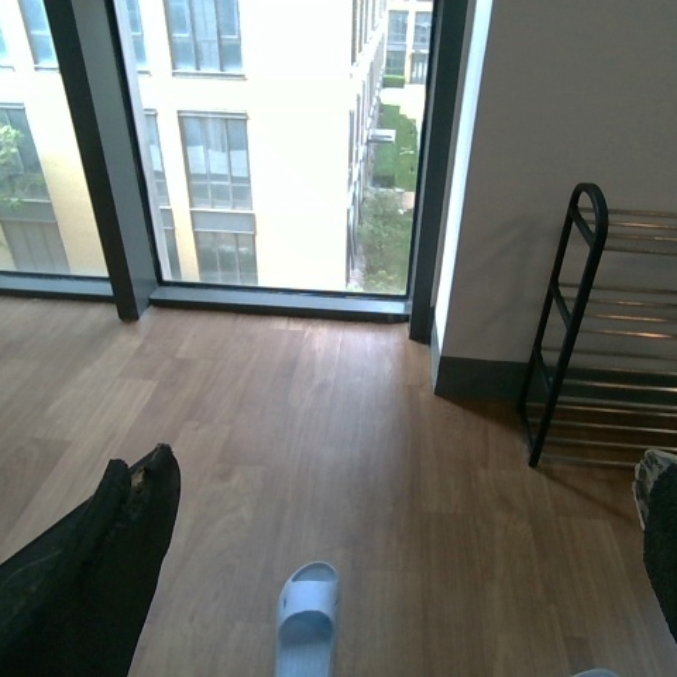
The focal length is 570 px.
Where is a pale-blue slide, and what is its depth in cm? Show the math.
Location: (306, 621)
Endpoints: (276, 618), (335, 620)
Apparent span = √((335 − 276)² + (620 − 618)²) = 59 px
Physical span ≈ 7.5 cm
Depth = focal length × physical span ÷ apparent span = 570 × 7.5 ÷ 59 = 72.5 cm
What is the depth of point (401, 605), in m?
0.823
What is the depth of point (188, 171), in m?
1.511
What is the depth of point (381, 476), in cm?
101.6
